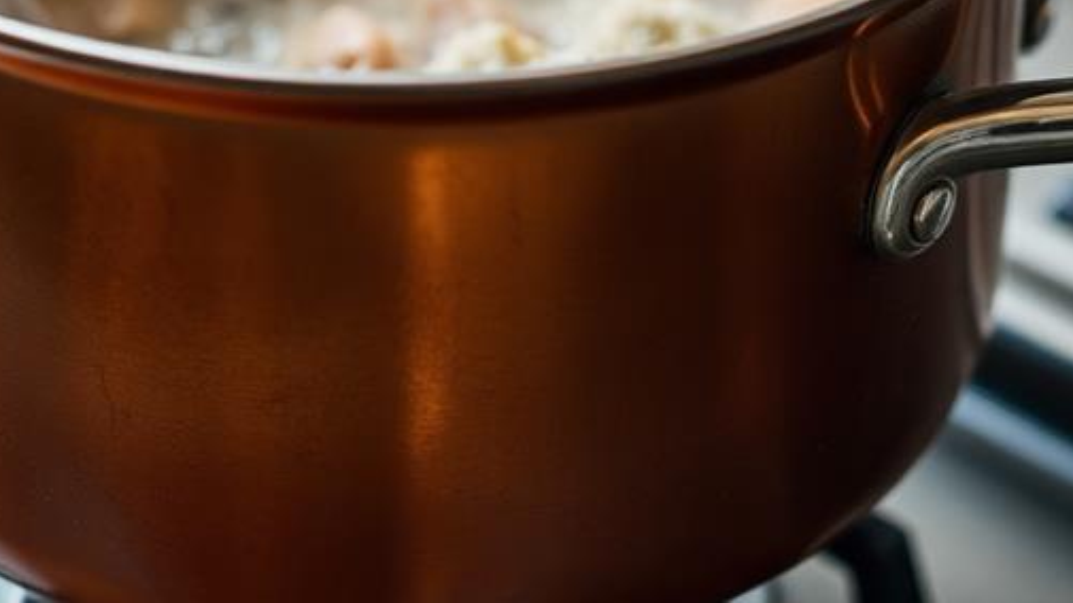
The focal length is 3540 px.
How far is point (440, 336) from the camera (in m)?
0.570
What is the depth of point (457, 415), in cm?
57.5
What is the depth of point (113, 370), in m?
0.581
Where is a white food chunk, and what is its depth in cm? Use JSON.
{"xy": [646, 22], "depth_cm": 68.0}
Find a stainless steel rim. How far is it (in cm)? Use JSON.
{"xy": [440, 85], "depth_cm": 54.5}
